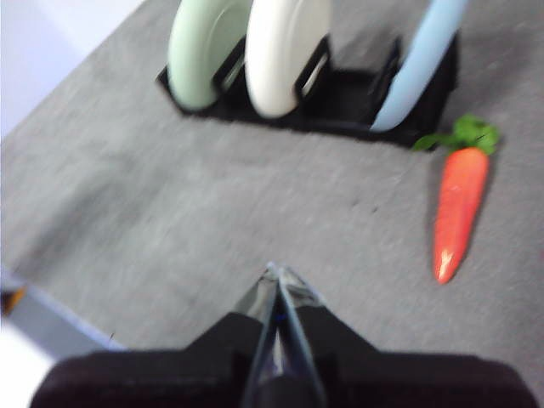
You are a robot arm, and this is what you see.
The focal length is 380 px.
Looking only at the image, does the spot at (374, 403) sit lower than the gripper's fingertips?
yes
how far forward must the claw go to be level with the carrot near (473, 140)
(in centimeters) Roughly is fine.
28
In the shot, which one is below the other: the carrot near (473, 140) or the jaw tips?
the jaw tips
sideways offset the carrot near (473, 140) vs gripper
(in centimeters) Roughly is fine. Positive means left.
-20
